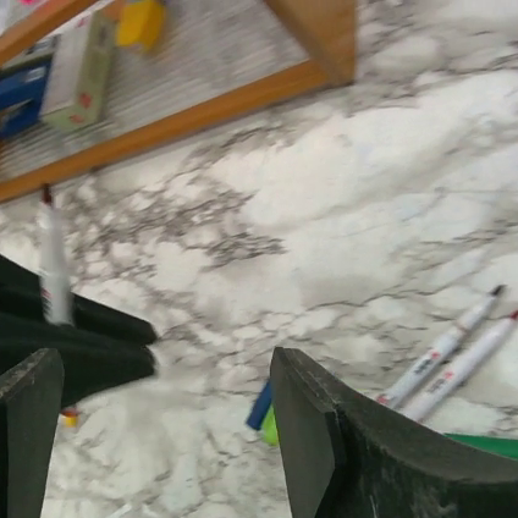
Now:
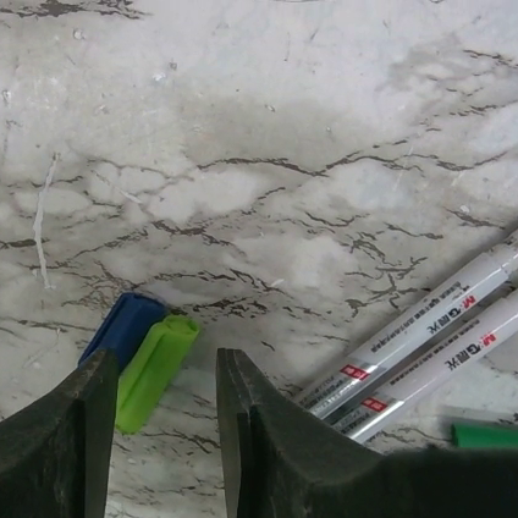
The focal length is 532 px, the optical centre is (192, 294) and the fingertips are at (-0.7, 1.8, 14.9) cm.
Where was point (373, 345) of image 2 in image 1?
[391, 386]
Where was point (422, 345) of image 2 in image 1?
[416, 385]
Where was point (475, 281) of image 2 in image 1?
[438, 345]
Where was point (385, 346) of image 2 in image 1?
[396, 385]
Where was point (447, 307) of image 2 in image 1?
[423, 359]
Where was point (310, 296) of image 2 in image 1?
[363, 366]
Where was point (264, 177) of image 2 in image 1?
[337, 310]
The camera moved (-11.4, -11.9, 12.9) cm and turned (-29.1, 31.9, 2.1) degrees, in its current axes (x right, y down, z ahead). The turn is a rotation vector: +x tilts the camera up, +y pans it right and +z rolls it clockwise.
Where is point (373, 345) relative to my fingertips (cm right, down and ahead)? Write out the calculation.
Match in image 1: (391, 386)
Lens distortion: small
With the camera's turn undone = (391, 386) rotated by (29.1, -31.9, -2.1) degrees = (78, 100)
Disparity in x = 78 - 373 = -295 px
Pixels from centre = 78 - 192 = -114 px
Depth = (focal length * move right - pixels from centre * move ahead) / disparity = (532 * (-11.4) - (-114) * 12.9) / (-295) = (-6064.8 - (-1470.6)) / (-295) = -4594.2 / (-295) = 15.6 cm
Right of the camera = (x - centre x) * depth / focal length = (373 - 192) * 15.6 / 532 = 5.3 cm
Down from the camera = (y - centre y) * depth / focal length = (345 - 294) * 15.6 / 532 = 1.5 cm
Offset = (right, down, depth) - fingertips = (5.3, 1.5, 15.6) - (-0.7, 1.8, 14.9) = (6.0, -0.3, 0.7) cm
Is that point where the fingertips would close? no
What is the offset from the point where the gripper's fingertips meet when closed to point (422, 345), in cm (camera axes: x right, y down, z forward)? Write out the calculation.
Match in image 1: (416, 385)
Lens distortion: small
With the camera's turn undone = (416, 385) rotated by (29.1, -31.9, -2.1) degrees = (102, 100)
Disparity in x = 102 - 422 = -320 px
Pixels from centre = 102 - 192 = -90 px
Depth = (focal length * move right - pixels from centre * move ahead) / disparity = (532 * (-11.4) - (-90) * 12.9) / (-320) = (-6064.8 - (-1161)) / (-320) = -4903.8 / (-320) = 15.3 cm
Right of the camera = (x - centre x) * depth / focal length = (422 - 192) * 15.3 / 532 = 6.6 cm
Down from the camera = (y - centre y) * depth / focal length = (345 - 294) * 15.3 / 532 = 1.5 cm
Offset = (right, down, depth) - fingertips = (6.6, 1.5, 15.3) - (-0.7, 1.8, 14.9) = (7.3, -0.3, 0.4) cm
Is that point where the fingertips would close? no
